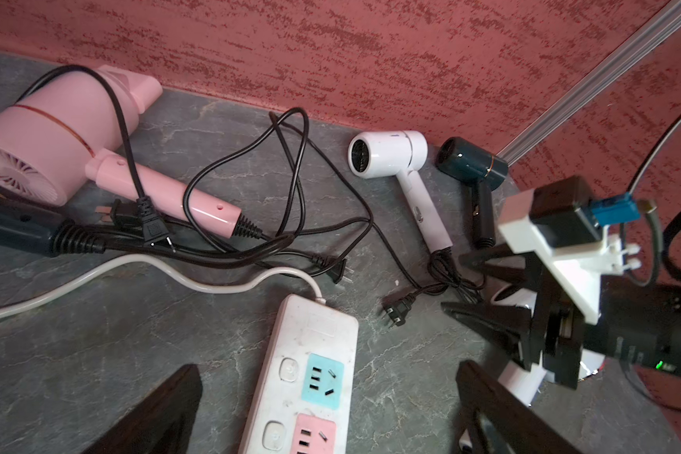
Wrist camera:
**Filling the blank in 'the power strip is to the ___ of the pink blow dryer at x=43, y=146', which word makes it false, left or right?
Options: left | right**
left

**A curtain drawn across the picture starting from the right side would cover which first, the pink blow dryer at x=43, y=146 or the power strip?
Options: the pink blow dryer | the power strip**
the power strip

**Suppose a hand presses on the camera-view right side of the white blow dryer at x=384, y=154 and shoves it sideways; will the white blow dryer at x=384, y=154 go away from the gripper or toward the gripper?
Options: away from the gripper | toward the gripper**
toward the gripper

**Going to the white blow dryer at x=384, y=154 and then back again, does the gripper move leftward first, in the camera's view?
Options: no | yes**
no

